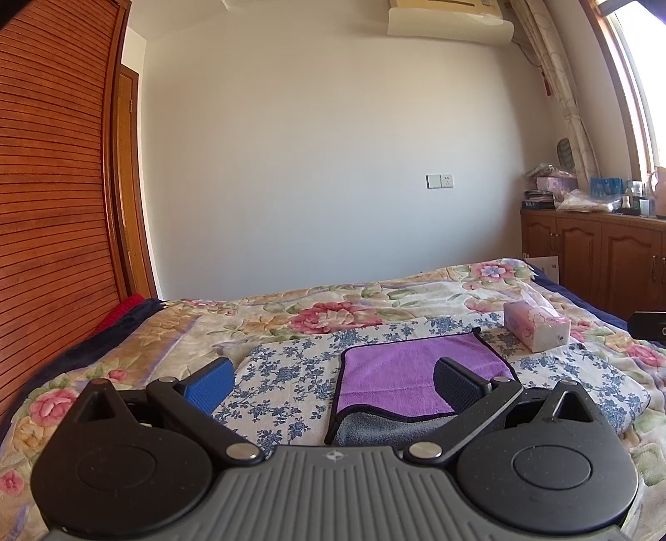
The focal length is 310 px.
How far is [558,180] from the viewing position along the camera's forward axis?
1418mm

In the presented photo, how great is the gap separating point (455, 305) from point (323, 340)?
403mm

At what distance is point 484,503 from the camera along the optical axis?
0.135ft

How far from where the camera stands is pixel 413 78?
1.574 meters

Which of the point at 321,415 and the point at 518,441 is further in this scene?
the point at 321,415

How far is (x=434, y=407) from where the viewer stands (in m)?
0.386

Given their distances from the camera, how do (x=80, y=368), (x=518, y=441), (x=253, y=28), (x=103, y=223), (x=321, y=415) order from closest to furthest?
(x=518, y=441) → (x=321, y=415) → (x=80, y=368) → (x=103, y=223) → (x=253, y=28)

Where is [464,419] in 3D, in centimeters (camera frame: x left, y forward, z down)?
(-3.4, 7.2, 3.5)

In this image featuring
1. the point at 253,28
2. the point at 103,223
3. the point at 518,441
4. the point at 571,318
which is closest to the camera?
the point at 518,441

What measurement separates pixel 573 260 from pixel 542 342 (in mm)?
1234

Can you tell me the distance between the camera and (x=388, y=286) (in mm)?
1076

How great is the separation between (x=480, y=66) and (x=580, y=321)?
187.3 cm

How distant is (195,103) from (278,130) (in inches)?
24.48

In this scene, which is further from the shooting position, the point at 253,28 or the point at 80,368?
the point at 253,28

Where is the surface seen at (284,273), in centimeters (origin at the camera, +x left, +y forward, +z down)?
(31.3, 188.2, -9.1)

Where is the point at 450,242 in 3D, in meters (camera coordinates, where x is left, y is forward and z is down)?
(-0.713, 1.832, -0.285)

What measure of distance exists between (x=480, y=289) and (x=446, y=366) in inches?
36.94

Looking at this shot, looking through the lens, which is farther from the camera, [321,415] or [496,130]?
[496,130]

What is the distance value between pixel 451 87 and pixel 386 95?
45.5 centimetres

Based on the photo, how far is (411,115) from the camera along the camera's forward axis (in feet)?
5.388

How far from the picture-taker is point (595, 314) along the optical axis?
61.8 cm

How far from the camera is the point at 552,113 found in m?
1.551

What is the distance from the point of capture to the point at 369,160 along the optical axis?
171.6 cm
